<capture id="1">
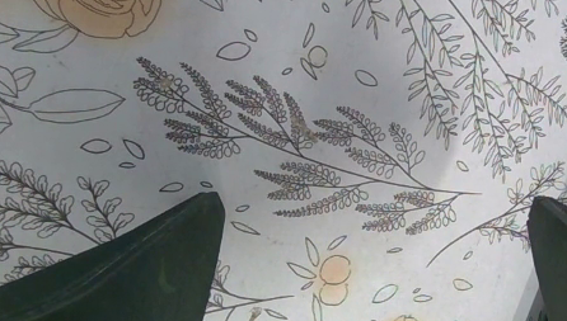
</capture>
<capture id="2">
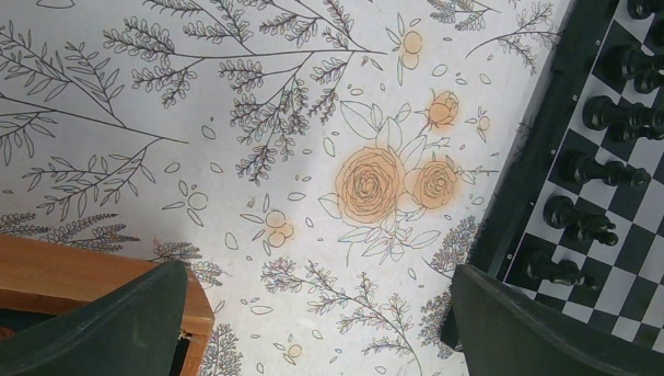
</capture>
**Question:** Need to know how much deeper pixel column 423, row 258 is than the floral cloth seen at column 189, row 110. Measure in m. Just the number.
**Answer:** 0.070

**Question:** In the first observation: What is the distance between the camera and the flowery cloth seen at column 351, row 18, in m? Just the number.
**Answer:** 0.155

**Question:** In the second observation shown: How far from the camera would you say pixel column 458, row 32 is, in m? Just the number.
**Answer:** 0.241

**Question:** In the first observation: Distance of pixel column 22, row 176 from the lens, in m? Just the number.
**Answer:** 0.145

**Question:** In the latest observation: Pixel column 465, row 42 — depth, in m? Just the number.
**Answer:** 0.244

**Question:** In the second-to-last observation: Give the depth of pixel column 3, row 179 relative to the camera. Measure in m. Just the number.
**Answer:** 0.144

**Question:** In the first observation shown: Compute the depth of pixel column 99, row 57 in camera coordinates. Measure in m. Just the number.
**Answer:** 0.142

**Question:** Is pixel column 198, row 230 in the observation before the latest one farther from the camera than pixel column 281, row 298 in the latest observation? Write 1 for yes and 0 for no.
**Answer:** 0

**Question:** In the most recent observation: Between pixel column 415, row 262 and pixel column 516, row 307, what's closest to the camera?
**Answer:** pixel column 516, row 307

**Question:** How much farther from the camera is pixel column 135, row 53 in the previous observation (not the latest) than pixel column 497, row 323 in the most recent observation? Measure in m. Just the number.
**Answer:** 0.035

